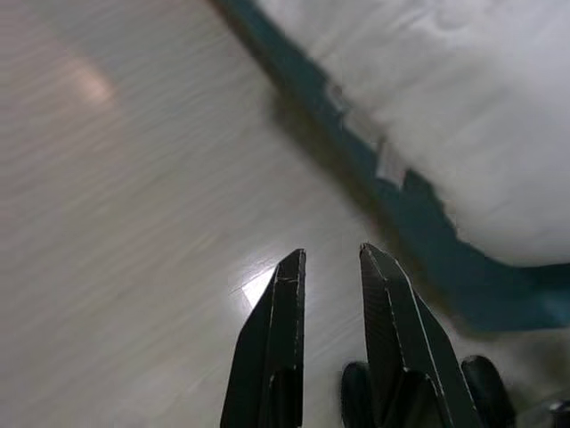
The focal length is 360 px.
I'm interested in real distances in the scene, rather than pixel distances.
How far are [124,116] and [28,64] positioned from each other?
26.4 centimetres

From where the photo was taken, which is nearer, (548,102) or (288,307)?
(288,307)

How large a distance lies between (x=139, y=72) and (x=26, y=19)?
31.5cm

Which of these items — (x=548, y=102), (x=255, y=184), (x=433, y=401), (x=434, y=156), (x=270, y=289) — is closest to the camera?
(x=433, y=401)

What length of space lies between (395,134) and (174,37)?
2.393 feet

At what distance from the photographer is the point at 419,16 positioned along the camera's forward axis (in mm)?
294

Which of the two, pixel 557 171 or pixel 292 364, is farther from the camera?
pixel 557 171

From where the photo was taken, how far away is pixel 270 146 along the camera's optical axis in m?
0.83

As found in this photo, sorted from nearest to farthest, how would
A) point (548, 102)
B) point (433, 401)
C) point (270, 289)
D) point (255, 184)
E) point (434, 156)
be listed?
point (433, 401) < point (270, 289) < point (548, 102) < point (434, 156) < point (255, 184)

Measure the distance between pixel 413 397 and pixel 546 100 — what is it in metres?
0.27

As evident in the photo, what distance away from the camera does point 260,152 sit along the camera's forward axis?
825mm

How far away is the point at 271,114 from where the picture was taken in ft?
2.74

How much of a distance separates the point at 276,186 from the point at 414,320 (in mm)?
745

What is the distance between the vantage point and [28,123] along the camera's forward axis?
82.9cm

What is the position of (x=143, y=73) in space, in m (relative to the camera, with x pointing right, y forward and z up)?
(-0.333, 0.844, 0.328)

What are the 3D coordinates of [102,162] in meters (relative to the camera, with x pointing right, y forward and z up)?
(-0.417, 0.820, 0.116)

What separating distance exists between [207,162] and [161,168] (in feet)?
0.34

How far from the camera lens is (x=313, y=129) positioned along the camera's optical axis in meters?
0.84

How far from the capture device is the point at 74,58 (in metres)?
0.85

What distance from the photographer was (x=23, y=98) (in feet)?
2.74

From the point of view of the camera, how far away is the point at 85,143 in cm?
82.3

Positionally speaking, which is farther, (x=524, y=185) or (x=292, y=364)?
(x=524, y=185)

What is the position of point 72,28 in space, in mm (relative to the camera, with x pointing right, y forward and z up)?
(-512, 865, 443)
